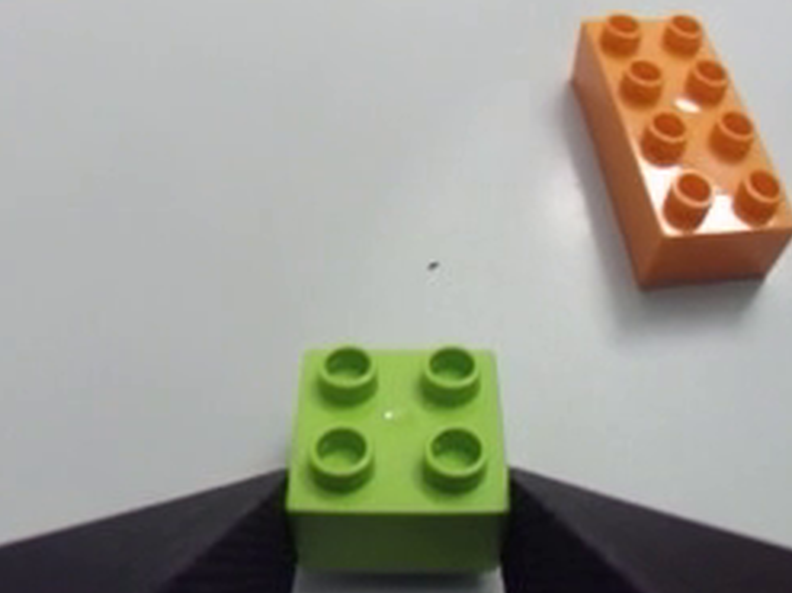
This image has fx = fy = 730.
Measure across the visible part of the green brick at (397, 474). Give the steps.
Physical size ≈ 3.6 cm
Endpoints: (397, 350), (397, 572)
Apparent size = 572 - 350 = 222 px
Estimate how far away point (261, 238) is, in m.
0.15
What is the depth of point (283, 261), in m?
0.15
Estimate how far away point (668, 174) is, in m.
0.14
